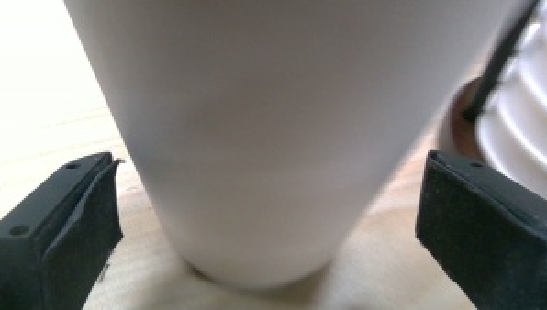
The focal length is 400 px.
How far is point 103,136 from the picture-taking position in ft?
0.594

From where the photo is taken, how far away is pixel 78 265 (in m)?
0.074

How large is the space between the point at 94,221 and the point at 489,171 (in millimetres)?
85

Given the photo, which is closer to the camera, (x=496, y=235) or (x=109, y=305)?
(x=496, y=235)

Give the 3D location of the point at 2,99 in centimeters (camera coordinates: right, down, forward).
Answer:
(-13.6, -2.8, 18.6)

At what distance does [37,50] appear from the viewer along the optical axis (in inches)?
8.32

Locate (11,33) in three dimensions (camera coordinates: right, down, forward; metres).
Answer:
(-0.154, -0.072, 0.217)

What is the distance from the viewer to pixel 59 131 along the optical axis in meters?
0.179

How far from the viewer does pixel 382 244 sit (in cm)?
17.4

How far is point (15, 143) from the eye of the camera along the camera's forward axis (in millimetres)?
170

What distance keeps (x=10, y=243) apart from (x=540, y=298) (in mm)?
85

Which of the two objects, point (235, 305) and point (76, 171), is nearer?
point (76, 171)

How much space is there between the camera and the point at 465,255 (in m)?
0.086

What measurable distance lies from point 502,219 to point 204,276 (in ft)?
0.356

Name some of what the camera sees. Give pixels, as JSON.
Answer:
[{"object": "cup", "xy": [272, 94]}]

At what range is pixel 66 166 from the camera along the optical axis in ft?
0.276

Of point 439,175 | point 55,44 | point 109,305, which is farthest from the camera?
point 55,44
